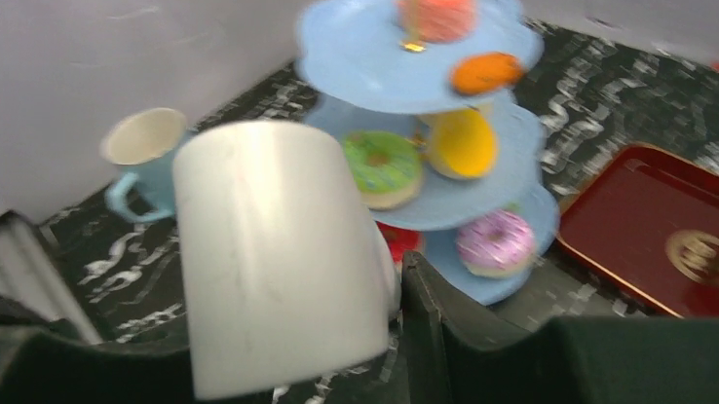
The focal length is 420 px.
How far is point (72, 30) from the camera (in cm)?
48.9
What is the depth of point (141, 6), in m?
0.529
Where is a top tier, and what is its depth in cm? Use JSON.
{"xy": [356, 64], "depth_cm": 28.3}
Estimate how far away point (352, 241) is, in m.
0.093
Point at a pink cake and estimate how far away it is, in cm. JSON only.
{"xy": [445, 8], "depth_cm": 27.3}
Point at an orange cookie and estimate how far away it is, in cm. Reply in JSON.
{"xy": [488, 71], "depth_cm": 25.1}
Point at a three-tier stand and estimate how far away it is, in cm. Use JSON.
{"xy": [382, 84], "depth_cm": 27.2}
